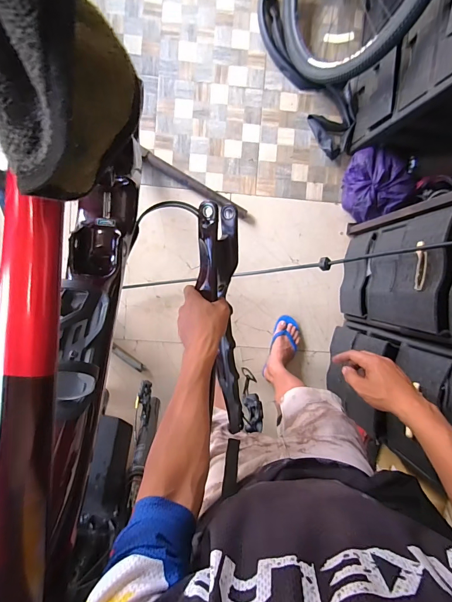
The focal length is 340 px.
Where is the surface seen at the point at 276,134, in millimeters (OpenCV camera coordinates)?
(195, -641, 1326)

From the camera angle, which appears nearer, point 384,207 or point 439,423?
point 439,423

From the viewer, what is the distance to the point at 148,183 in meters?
1.280

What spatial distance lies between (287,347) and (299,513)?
100.4 cm

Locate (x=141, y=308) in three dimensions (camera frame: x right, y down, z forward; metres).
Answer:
(-0.331, 0.029, 1.322)

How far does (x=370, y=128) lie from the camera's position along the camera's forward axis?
1193 millimetres

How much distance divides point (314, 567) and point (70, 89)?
0.331 metres

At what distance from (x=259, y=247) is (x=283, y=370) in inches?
19.02

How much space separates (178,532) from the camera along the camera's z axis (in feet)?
1.162

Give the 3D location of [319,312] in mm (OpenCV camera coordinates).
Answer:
(381, 46, 1379)

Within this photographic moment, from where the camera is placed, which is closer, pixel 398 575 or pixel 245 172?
pixel 398 575

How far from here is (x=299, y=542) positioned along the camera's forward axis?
283mm

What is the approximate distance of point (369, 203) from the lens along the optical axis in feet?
4.072

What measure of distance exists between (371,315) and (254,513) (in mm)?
945

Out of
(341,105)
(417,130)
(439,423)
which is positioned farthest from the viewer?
(341,105)

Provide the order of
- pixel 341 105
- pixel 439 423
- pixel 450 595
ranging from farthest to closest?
pixel 341 105
pixel 439 423
pixel 450 595

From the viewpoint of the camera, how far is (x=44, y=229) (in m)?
0.264

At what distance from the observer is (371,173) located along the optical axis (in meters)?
1.231

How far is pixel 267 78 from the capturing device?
1313 mm

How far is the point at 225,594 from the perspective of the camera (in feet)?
0.799

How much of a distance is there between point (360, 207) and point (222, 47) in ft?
2.615

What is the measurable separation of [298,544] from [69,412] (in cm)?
27.4

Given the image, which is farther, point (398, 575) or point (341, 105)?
point (341, 105)
